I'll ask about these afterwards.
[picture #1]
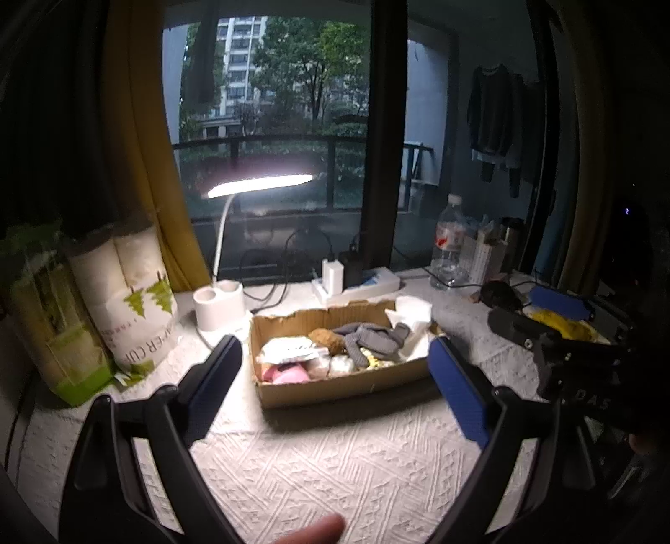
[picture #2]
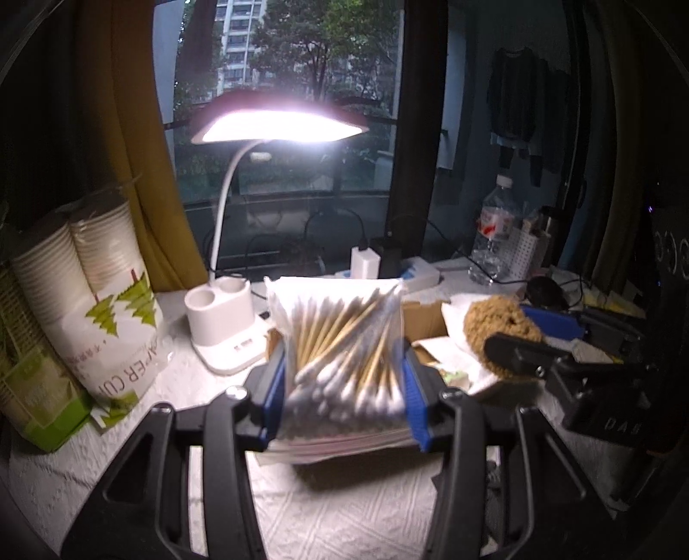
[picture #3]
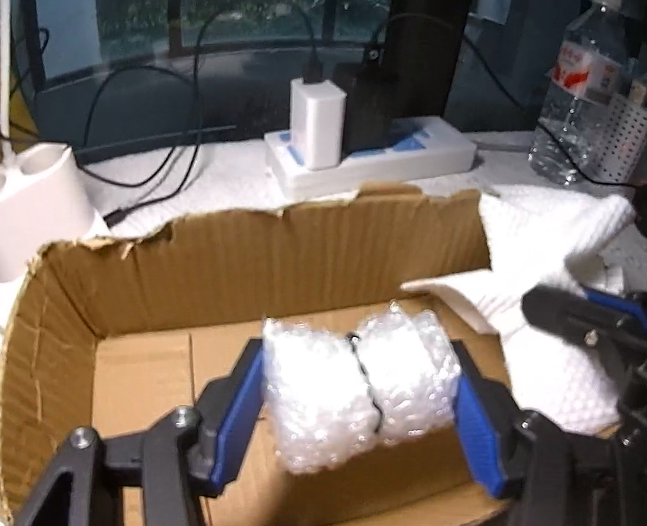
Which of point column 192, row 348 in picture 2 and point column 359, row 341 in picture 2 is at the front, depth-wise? point column 359, row 341 in picture 2
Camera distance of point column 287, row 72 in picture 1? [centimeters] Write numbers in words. forty-five centimetres
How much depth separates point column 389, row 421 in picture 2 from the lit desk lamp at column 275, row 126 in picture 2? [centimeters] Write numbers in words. five centimetres
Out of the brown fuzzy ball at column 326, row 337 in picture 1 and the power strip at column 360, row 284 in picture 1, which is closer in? the brown fuzzy ball
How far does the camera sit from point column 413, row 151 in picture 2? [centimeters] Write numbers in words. forty-seven centimetres
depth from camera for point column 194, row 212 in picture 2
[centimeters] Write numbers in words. forty-five centimetres
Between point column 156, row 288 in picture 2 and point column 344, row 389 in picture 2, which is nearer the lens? point column 344, row 389 in picture 2
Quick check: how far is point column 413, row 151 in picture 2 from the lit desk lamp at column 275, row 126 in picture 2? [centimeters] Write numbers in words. forty centimetres
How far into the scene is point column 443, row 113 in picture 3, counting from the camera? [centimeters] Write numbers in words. forty-two centimetres
